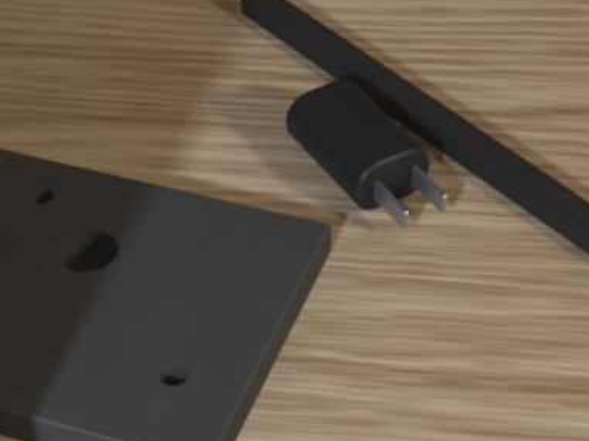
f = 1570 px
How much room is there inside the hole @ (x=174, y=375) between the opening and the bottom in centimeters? 0.6
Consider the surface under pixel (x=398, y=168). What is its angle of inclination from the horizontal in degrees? 90
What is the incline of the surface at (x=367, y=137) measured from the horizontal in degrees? 0
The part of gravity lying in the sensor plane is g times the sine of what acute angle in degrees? 48
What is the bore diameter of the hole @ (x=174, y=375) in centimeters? 0.7
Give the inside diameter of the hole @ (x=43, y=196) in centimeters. 0.6
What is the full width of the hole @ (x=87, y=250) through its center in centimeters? 1.6
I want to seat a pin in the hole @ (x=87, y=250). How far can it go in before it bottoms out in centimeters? 0.7
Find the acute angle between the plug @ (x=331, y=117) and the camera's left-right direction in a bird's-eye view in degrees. 59
